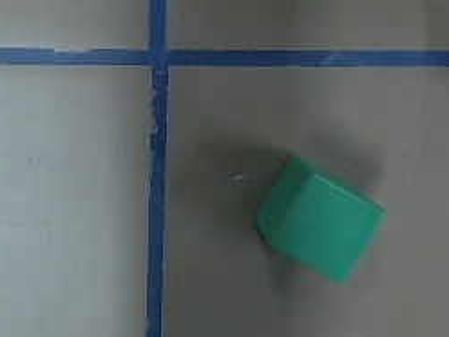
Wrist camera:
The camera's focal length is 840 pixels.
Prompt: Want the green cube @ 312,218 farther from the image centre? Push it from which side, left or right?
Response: left

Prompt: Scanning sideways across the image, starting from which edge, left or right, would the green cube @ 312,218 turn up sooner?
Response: right

